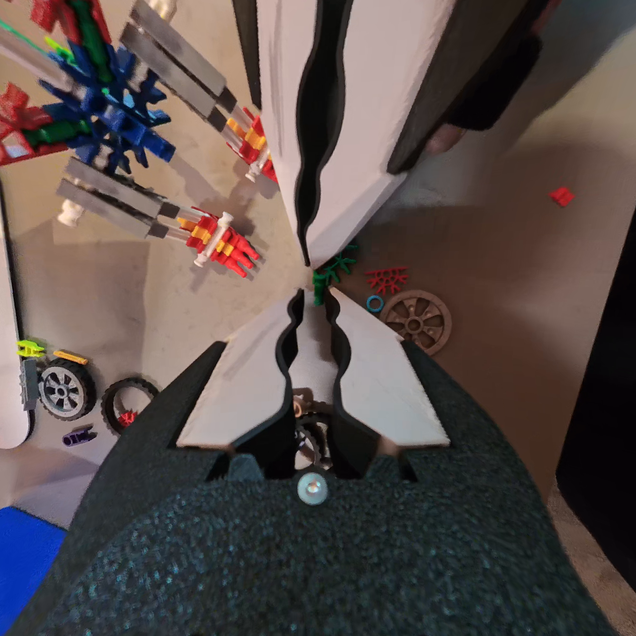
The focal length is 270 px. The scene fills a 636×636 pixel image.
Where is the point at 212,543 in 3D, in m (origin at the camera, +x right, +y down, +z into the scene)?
(-0.018, 0.037, 0.044)

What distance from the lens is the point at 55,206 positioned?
0.585 feet

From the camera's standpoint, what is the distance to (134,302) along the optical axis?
180mm

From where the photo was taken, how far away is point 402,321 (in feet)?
0.489

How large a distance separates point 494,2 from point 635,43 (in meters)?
0.139

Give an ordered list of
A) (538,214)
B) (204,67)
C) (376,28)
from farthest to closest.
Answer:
1. (538,214)
2. (204,67)
3. (376,28)

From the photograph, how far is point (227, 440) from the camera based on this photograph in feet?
0.209

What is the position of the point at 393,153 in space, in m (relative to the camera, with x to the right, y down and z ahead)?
(0.022, -0.047, 0.076)

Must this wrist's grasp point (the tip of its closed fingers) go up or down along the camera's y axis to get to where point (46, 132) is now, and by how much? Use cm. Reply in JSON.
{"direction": "up", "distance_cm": 3.9}

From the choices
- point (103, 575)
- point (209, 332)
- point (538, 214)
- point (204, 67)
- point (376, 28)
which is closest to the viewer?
point (103, 575)

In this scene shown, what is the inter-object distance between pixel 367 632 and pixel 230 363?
0.220ft

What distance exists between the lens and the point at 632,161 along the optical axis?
12.4 cm

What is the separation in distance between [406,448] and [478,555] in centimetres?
2.1

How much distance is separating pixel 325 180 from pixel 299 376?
114mm

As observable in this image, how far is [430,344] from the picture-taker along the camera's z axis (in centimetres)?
15.0

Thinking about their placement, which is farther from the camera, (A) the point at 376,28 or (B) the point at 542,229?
(B) the point at 542,229

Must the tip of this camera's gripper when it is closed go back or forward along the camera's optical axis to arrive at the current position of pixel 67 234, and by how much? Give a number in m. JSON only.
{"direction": "forward", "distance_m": 0.029}

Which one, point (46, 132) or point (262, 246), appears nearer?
point (46, 132)

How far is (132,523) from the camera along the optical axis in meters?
0.050

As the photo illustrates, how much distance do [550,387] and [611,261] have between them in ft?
0.227

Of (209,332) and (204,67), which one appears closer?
(204,67)

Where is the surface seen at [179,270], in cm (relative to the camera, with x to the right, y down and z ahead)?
(-8.9, -3.1, 17.1)

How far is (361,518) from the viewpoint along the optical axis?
0.155ft

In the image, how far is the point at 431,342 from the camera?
0.151 m

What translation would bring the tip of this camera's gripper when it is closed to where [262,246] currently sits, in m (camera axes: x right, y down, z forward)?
(-0.033, -0.027, 0.008)

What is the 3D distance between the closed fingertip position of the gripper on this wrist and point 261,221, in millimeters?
54

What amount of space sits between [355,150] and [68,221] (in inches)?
4.21
